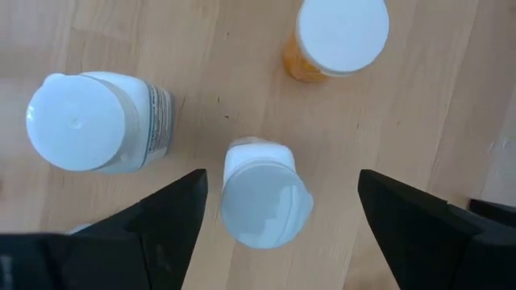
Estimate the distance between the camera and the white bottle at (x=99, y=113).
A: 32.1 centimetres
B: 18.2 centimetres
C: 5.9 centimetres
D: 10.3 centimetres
D
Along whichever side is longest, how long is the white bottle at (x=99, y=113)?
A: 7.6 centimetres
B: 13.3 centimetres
A
